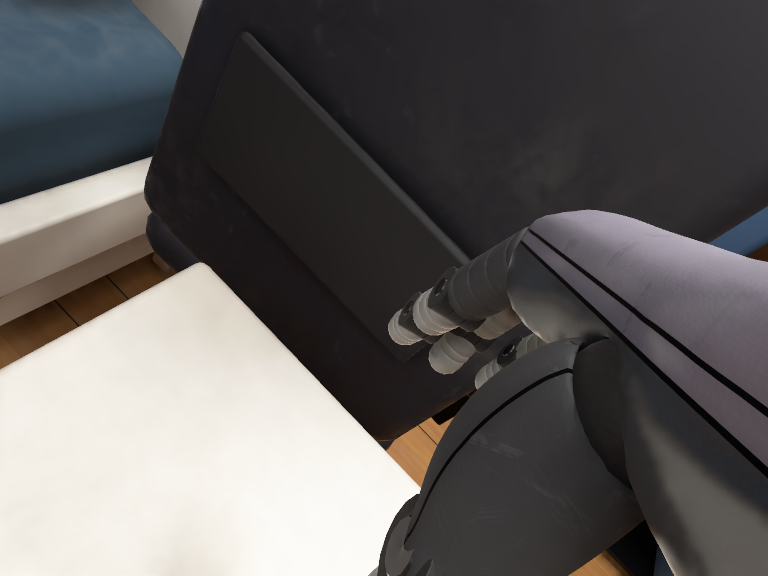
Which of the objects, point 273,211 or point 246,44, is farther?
point 273,211

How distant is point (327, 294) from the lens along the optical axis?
57.6cm

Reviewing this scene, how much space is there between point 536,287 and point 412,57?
35.3 centimetres

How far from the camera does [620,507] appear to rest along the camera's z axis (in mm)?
71

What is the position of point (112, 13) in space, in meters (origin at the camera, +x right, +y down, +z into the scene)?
(-0.435, -0.440, 0.832)

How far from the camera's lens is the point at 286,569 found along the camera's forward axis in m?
0.379

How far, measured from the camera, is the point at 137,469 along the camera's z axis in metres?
0.363

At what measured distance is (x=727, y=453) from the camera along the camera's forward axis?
50 mm

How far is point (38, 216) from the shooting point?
2.505ft

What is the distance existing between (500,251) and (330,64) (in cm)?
36.5

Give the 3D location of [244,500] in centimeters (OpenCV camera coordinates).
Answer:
(-10.5, 16.0, 39.0)

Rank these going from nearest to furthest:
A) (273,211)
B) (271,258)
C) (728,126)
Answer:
1. (728,126)
2. (273,211)
3. (271,258)

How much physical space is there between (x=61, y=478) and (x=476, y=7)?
424 mm

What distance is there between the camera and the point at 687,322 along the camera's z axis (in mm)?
62

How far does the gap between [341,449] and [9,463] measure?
0.239 m

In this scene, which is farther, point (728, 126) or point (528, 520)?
point (728, 126)

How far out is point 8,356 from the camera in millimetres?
1075

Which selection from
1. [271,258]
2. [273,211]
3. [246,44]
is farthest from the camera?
[271,258]

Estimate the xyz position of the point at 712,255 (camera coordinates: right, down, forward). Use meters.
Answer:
(0.048, -0.005, 0.076)

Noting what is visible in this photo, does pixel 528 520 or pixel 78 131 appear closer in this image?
pixel 528 520

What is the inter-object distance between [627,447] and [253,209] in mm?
522

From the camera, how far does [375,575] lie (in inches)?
4.02

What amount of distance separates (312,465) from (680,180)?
351 mm
